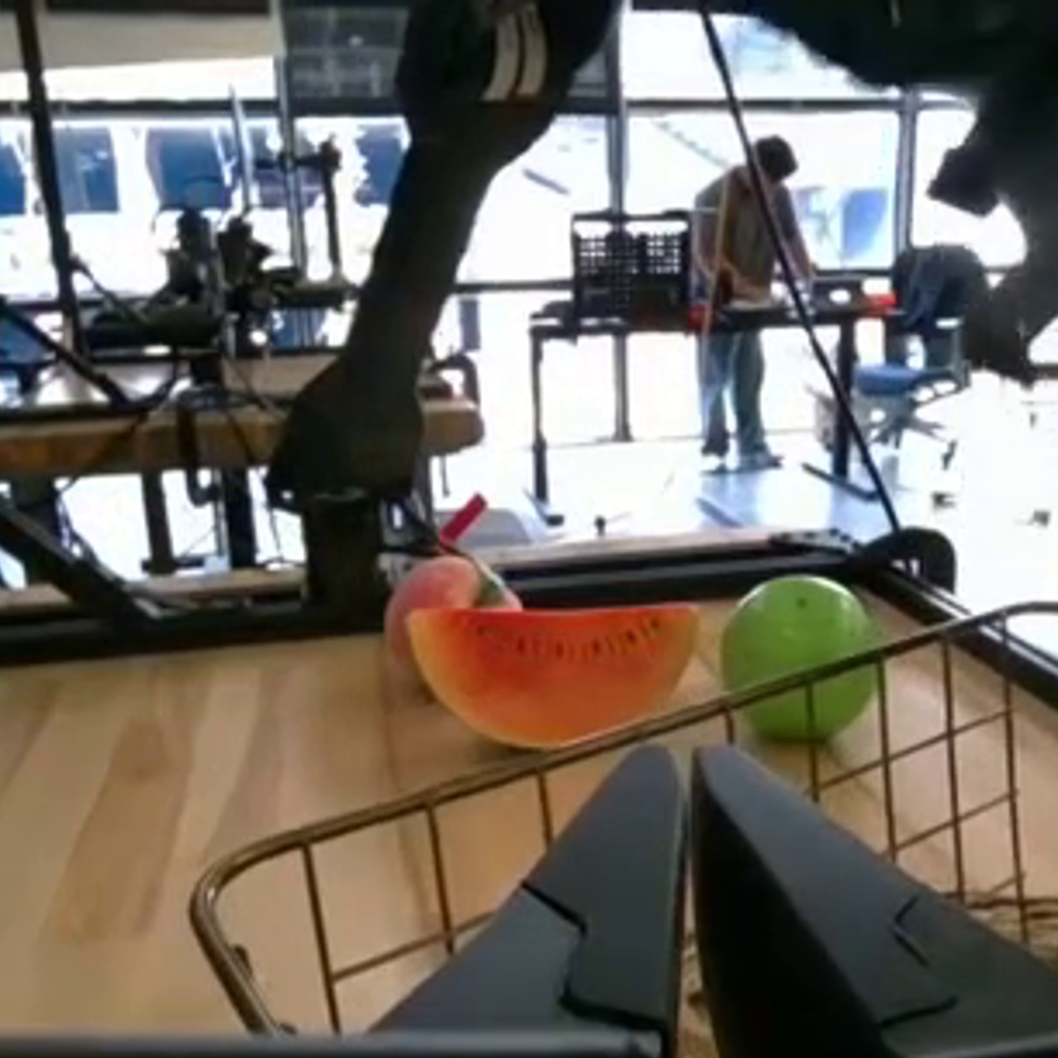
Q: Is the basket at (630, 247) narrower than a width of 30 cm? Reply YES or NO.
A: NO.
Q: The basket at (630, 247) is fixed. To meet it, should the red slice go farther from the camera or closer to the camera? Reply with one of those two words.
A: Farther.
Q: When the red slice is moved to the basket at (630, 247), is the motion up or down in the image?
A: Up.
